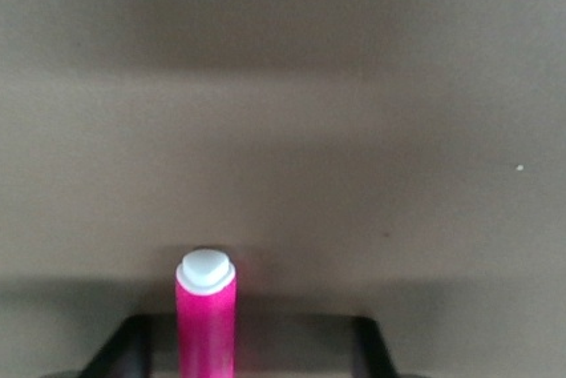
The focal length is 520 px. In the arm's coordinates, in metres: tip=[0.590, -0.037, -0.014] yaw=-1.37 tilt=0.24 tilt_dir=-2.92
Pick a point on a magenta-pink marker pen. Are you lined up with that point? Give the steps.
Magenta-pink marker pen: at (205, 365)
Where the gripper would land: (253, 341)
Error right in the picture ≈ -0.011 m
Error up in the picture ≈ 0.009 m, ignoring height (the point only appears below the landing spot because of the viewpoint)
Picture right, in the arm's axes = (cos(yaw), sin(yaw)) = (cos(-1.37), sin(-1.37)) = (0.199, -0.980)
Picture up, in the arm's axes = (-sin(yaw), cos(yaw)) = (0.980, 0.199)
Move = error right × picture right + error up × picture up = -0.011 × (0.199, -0.980) + 0.009 × (0.980, 0.199) = (0.007, 0.013) m
Goal = tip + move = (0.590, -0.037) + (0.007, 0.013) = (0.597, -0.024) m
Distance to move = √(0.007² + 0.013²) = 0.015 m
Lined up (within 0.02 m)? 0.015 < 0.02, so yes
